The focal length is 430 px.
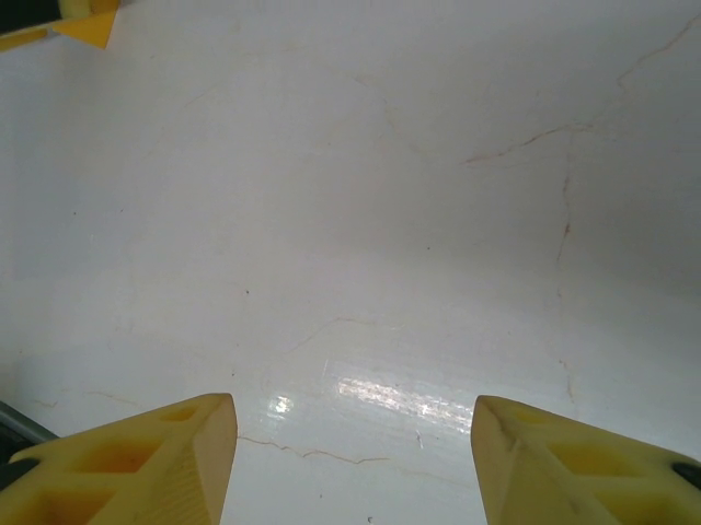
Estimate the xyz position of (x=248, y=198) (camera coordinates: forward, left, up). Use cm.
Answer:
(22.6, 5.3, 3.4)

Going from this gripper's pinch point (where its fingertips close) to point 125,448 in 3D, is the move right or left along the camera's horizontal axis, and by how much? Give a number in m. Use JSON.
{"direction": "left", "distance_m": 0.039}

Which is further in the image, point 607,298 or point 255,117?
point 255,117

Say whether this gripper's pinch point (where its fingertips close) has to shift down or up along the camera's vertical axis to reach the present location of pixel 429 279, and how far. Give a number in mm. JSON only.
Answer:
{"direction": "up", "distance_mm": 27}

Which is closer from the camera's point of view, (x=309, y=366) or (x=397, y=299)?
(x=397, y=299)

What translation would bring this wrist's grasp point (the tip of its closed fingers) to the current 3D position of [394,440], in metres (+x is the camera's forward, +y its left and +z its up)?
(0.095, -0.019, -0.045)

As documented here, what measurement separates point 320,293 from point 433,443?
0.270ft

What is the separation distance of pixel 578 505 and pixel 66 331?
371mm

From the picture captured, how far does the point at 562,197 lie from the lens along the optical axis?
15.0 centimetres

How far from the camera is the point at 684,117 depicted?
0.132 m

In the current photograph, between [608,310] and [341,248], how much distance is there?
0.355 feet

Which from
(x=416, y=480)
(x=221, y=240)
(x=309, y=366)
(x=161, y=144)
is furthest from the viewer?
(x=161, y=144)

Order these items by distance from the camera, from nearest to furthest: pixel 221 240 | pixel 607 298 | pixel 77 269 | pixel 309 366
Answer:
1. pixel 607 298
2. pixel 309 366
3. pixel 221 240
4. pixel 77 269

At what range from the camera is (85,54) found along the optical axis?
0.975 ft

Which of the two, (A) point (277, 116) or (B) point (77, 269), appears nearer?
(A) point (277, 116)

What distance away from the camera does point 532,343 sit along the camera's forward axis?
15.8cm

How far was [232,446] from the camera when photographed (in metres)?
0.094

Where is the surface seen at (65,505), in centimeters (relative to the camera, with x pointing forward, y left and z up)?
(6.0, 4.0, -3.4)

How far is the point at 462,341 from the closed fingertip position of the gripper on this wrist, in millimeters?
89

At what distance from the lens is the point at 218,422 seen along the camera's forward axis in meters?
0.084

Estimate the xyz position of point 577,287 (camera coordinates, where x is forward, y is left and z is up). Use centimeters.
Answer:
(14.9, -8.0, -0.9)

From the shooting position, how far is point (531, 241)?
15.6 centimetres

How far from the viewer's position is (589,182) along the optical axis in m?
0.146

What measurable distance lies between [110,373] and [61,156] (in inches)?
6.52

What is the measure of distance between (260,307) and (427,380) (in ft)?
0.311

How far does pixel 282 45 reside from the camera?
8.25 inches

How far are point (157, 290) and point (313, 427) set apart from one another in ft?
0.440
